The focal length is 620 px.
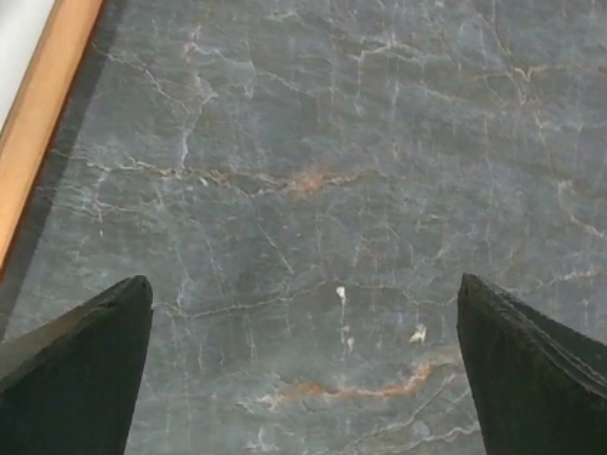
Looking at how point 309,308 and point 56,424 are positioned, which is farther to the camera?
point 309,308

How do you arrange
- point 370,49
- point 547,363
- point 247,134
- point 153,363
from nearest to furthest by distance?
1. point 547,363
2. point 153,363
3. point 247,134
4. point 370,49

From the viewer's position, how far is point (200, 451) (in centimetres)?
27.4

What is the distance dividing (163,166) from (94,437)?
0.598ft

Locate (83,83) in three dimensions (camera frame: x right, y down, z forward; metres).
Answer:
(-0.097, -0.064, 0.271)

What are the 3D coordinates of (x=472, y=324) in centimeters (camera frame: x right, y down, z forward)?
(3.7, 2.2, 13.7)

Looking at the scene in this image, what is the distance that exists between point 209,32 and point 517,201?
7.44 inches

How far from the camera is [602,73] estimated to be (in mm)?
372

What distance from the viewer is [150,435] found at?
26.8 centimetres

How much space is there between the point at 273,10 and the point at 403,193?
113mm

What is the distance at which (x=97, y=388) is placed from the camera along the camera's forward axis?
11.4 centimetres

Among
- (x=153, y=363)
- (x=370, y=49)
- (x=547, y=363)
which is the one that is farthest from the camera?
(x=370, y=49)

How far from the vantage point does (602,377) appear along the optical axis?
0.275 feet

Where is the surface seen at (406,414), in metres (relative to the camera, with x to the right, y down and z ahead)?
(0.051, 0.093, 0.308)

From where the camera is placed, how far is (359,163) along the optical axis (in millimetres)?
312

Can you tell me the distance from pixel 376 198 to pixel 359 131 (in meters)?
0.04

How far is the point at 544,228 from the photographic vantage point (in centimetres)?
34.7

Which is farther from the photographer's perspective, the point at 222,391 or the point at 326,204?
the point at 326,204

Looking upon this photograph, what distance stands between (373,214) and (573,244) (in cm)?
12.7

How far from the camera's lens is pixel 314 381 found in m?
0.29

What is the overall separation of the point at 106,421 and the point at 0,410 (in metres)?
0.04

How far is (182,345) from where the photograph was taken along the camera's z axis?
27.5 cm

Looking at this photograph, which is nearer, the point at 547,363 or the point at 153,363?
the point at 547,363
